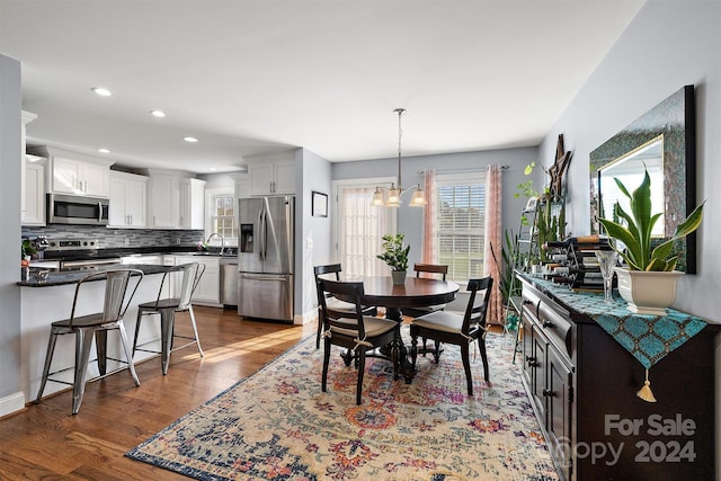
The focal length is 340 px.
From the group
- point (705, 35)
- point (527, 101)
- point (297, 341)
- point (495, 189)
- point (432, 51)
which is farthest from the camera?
point (495, 189)

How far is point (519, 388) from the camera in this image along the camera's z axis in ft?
9.06

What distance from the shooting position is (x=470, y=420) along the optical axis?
2268 millimetres

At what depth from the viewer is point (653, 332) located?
4.19 feet

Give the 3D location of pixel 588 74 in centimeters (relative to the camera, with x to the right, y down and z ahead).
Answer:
(175, -127, 257)

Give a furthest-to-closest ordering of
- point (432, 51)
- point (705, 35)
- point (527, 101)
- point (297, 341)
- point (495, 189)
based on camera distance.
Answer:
point (495, 189), point (297, 341), point (527, 101), point (432, 51), point (705, 35)

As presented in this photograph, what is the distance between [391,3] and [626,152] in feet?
5.08

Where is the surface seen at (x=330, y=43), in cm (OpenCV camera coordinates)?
(-19, -129, 219)

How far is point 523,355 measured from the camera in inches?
108

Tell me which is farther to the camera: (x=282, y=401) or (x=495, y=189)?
(x=495, y=189)

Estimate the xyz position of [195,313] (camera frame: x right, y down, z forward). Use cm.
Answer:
(-265, 118, 539)

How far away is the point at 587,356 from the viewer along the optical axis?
1.38 m

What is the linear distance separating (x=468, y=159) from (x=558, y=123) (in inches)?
58.7

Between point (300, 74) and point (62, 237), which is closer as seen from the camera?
point (300, 74)

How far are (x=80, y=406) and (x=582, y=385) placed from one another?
10.5 ft

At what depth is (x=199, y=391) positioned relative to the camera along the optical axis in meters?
2.71

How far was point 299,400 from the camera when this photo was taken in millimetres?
2539

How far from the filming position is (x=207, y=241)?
6.56 metres

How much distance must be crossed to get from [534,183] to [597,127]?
241cm

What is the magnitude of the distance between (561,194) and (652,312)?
2.16 metres

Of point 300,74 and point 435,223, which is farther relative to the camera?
point 435,223

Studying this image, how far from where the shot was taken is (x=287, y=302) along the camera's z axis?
189 inches

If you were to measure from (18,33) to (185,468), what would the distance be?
9.11ft
